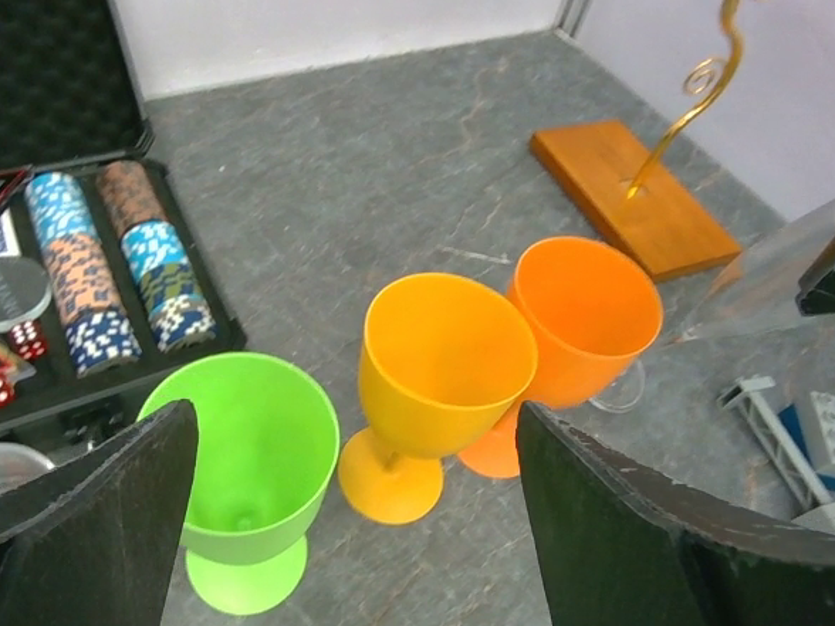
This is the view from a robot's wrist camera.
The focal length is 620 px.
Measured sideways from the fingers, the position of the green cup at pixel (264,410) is 48 millimeters left.
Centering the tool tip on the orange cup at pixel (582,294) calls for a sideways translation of 133 millimeters right.
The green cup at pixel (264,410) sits 297 millimeters from the camera.
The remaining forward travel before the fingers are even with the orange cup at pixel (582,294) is 177 millimeters.
